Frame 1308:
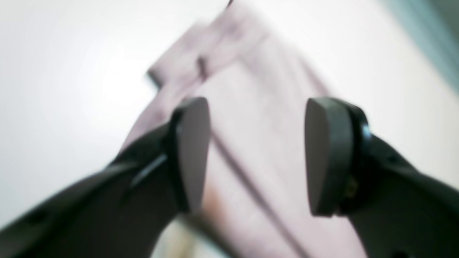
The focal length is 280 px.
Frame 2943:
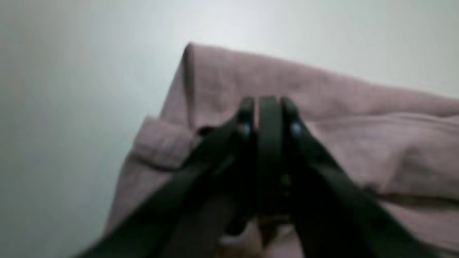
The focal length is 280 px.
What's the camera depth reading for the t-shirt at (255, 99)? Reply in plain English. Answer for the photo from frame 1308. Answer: Looks like 0.262 meters.
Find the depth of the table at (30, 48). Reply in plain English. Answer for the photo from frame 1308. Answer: The camera is 0.196 meters from the table at (30, 48).
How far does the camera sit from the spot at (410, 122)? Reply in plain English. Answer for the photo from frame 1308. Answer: It's about 0.377 meters away.
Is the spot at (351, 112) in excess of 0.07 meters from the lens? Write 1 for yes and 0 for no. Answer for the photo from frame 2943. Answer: 1
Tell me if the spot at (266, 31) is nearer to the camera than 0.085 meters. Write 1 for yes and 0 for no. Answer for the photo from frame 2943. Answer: 0
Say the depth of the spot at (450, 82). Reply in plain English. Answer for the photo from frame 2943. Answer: The depth is 0.164 meters.
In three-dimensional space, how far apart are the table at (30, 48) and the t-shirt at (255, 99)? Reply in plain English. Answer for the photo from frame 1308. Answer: They're about 0.169 meters apart.
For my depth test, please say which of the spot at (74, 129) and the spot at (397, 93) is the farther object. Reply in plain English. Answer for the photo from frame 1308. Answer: I'd go with the spot at (397, 93).
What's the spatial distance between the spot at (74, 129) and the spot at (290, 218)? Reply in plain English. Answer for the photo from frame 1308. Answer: 0.187 meters or so.
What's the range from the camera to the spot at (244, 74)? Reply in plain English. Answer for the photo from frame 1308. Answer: About 0.262 meters.
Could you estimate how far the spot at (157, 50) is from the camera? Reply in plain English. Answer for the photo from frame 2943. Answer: It's roughly 0.142 meters from the lens.
